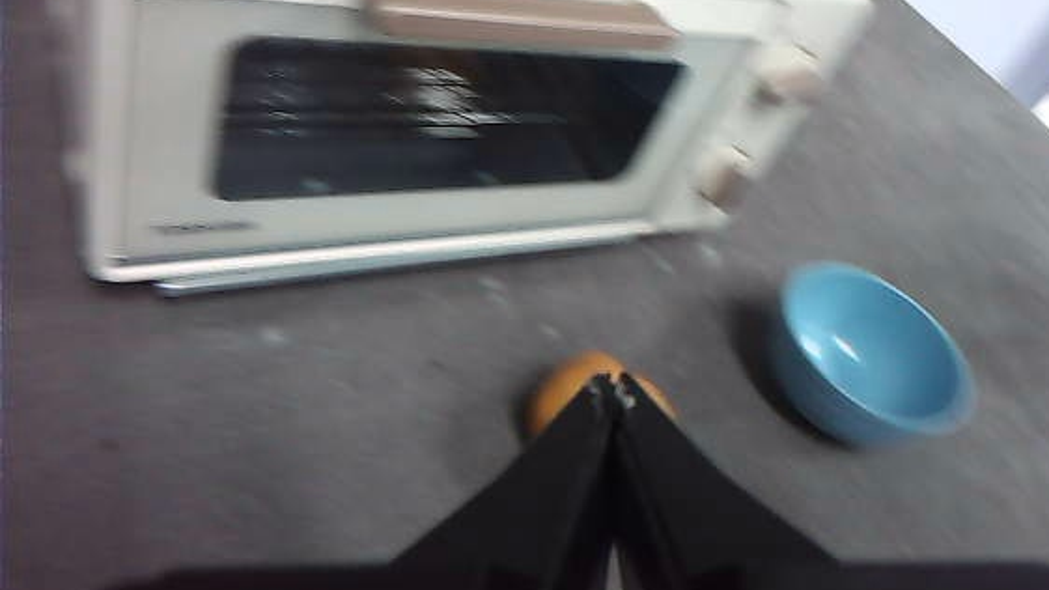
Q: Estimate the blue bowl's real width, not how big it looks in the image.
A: Best guess: 0.115 m.
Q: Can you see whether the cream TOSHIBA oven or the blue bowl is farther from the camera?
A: That would be the blue bowl.
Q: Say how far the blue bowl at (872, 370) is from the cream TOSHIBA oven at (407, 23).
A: Around 0.374 m.
